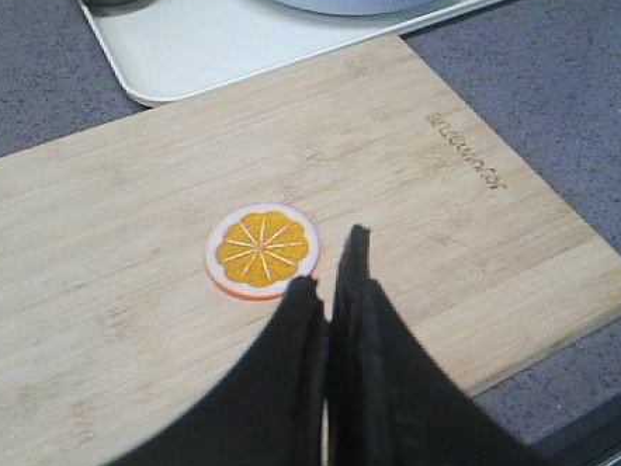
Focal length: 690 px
[INFO] farther of the point at 30,298 and the point at 194,112: The point at 194,112
[INFO] which nearer the point at 89,428 vs the point at 361,209: The point at 89,428
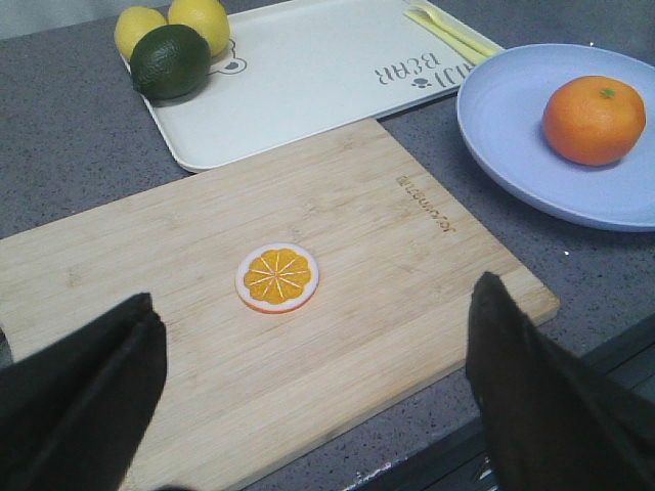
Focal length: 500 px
[INFO] farther of the point at 530,444 and the point at 351,224: The point at 351,224
[INFO] which nearer the point at 558,147 vs the point at 567,356: The point at 567,356
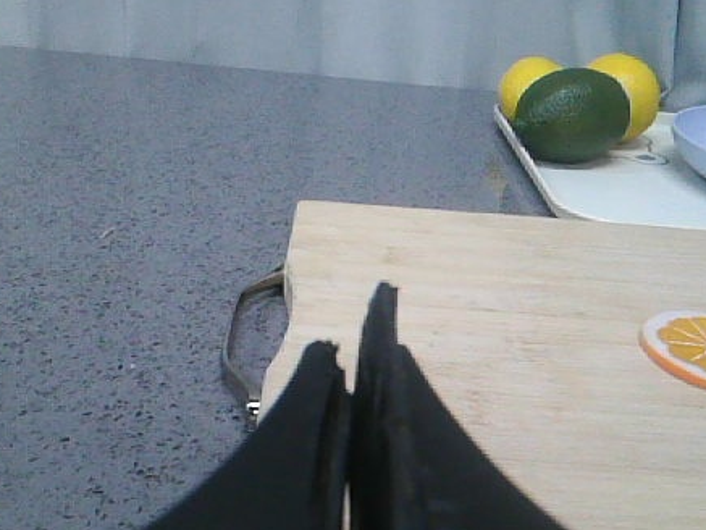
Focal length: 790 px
[INFO] farther of the point at 273,225 and the point at 464,88: The point at 464,88
[INFO] which nearer the point at 424,50 vs the point at 638,450: The point at 638,450
